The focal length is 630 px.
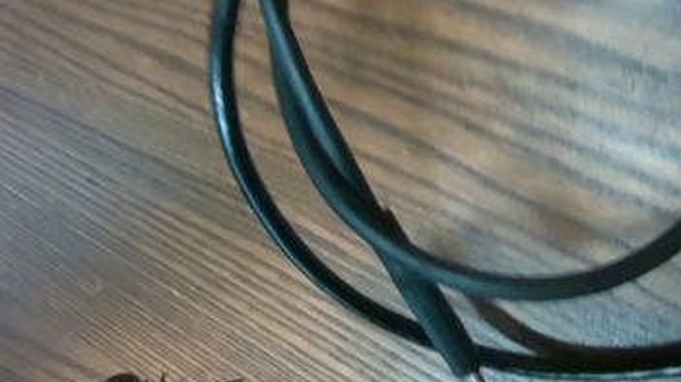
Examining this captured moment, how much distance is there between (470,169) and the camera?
0.479 ft

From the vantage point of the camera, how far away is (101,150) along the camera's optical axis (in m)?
0.228

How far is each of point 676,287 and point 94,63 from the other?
18.9cm

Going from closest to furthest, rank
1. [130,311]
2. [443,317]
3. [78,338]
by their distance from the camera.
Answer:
1. [443,317]
2. [130,311]
3. [78,338]

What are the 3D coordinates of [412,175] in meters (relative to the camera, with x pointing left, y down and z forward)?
(-0.018, -0.004, 0.156)

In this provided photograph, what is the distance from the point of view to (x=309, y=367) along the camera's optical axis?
19.2cm

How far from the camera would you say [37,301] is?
0.905ft

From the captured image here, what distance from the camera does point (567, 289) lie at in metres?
0.099

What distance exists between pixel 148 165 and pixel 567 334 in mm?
142

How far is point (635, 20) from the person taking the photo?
11.7cm

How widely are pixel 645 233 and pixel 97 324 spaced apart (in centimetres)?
20.5

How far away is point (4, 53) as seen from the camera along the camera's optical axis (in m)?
0.250

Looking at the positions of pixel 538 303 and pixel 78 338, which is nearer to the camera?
pixel 538 303

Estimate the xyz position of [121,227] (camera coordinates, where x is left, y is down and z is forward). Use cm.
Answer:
(7.5, 1.3, 23.1)

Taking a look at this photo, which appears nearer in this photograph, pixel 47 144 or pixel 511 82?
pixel 511 82

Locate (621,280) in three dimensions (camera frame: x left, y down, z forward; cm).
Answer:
(-4.6, 1.5, 9.8)

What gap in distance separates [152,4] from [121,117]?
0.040m

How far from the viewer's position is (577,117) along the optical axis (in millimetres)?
128

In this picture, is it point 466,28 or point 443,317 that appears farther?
point 466,28

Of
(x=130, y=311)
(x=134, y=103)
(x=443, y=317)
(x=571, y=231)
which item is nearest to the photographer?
(x=443, y=317)

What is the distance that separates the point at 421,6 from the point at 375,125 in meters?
0.032

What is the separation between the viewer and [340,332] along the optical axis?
182mm

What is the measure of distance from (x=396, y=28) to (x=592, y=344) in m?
0.087
